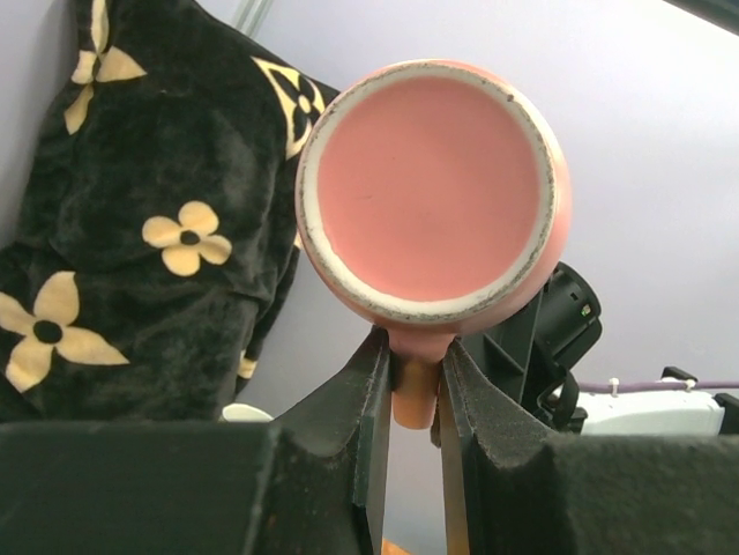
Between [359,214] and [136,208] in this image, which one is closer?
[359,214]

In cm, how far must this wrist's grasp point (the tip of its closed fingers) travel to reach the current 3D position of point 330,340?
71.2

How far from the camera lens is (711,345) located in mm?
749

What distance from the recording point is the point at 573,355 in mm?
353

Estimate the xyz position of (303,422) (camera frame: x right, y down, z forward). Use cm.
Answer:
(-1.1, 2.4, 8.3)

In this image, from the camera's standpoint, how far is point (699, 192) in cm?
73.9

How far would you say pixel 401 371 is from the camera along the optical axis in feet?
0.422

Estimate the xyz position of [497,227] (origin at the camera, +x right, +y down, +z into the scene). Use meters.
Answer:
(0.027, -0.010, 0.102)

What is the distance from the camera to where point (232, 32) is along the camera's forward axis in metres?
0.651

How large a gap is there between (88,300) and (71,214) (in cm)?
10.6

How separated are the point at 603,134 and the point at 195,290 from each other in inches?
25.47

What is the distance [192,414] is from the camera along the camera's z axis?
0.691 meters

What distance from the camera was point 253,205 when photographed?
69.0 centimetres

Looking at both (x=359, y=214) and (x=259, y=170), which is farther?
(x=259, y=170)

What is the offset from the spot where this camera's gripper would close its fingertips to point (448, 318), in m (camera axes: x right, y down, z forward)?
(0.002, -0.011, -0.043)

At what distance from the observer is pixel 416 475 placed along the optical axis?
32.62 inches

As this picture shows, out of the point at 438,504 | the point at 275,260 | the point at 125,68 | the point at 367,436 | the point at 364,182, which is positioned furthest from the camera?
the point at 438,504

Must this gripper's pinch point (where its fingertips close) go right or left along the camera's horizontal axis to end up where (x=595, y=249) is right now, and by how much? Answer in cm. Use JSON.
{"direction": "right", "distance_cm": 35.0}

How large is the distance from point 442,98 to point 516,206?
0.027 meters

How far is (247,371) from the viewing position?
0.847m

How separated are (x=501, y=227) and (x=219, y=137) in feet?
1.984

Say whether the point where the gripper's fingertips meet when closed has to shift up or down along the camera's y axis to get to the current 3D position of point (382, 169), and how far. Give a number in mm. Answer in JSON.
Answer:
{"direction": "up", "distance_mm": 43}

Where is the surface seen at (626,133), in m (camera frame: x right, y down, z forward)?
(0.407, -0.228, 0.753)

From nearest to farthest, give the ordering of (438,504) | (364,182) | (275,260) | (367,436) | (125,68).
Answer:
(367,436) → (364,182) → (125,68) → (275,260) → (438,504)

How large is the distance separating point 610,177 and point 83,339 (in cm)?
77.2

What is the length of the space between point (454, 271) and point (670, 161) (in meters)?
0.807

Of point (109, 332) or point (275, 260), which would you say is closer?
point (109, 332)
